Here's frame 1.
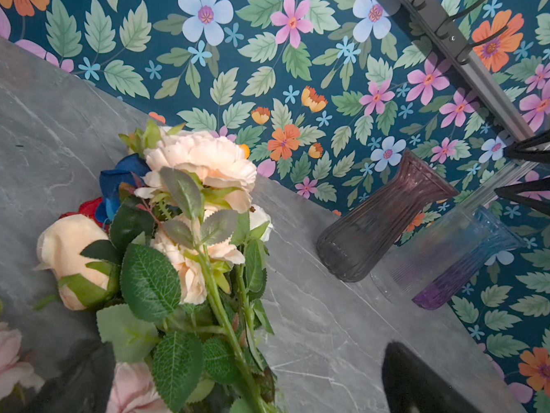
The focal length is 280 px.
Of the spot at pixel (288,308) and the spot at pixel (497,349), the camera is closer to the spot at pixel (288,308).
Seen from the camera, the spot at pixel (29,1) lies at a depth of 369 mm.
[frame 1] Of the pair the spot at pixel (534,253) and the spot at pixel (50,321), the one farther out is the spot at pixel (534,253).
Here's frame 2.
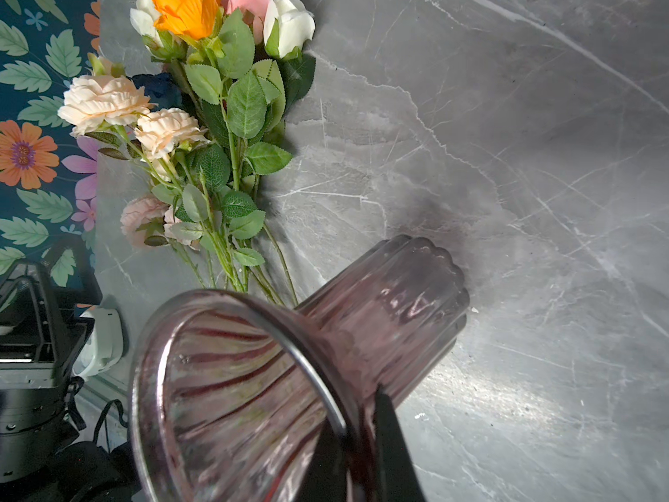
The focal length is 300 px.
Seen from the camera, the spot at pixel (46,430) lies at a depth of 307 mm.
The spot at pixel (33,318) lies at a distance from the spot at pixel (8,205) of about 432 mm.
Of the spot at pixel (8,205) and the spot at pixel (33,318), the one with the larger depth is the spot at pixel (8,205).
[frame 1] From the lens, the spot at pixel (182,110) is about 516 mm away.
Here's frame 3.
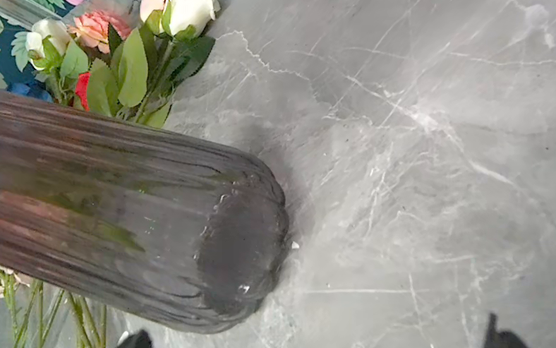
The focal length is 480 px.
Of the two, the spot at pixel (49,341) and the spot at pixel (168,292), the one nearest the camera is the spot at pixel (168,292).
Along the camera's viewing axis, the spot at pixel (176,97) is 457 mm out.
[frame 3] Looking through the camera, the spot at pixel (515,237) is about 200 mm away.
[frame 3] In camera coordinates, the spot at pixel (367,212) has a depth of 258 mm.
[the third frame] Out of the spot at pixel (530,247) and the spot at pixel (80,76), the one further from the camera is the spot at pixel (80,76).
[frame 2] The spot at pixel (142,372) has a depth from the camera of 109 mm.
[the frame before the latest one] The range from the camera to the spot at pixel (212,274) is 419 mm.
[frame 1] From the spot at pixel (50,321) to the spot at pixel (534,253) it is 964 mm.
